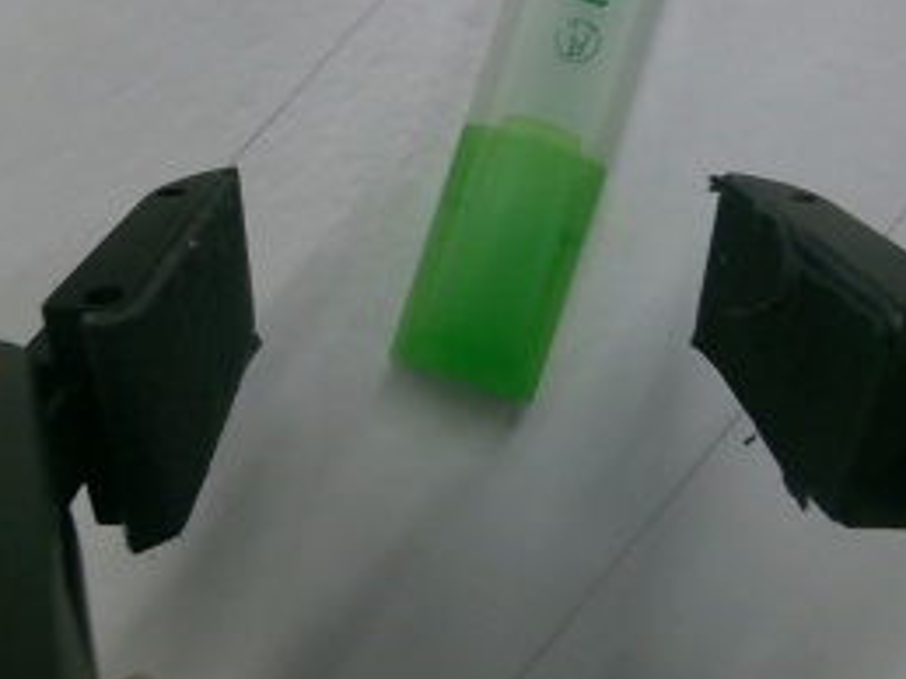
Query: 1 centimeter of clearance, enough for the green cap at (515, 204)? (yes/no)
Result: no
